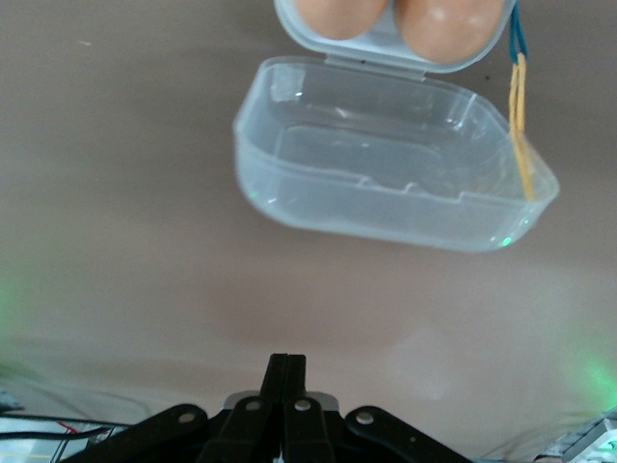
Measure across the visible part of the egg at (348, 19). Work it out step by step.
Physical size ≈ 3.2 cm
Edge pixels: (304, 19), (378, 19)
Size in the image = 378 − 304 = 74 px
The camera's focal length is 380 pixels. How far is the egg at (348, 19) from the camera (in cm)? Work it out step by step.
Depth = focal length × physical size / size in the image = 380 × 3.2 / 74 = 16.4 cm
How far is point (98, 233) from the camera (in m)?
0.312
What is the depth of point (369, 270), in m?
0.337
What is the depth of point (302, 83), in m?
0.200
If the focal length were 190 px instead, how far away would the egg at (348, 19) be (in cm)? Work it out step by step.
Depth = focal length × physical size / size in the image = 190 × 3.2 / 74 = 8.2 cm
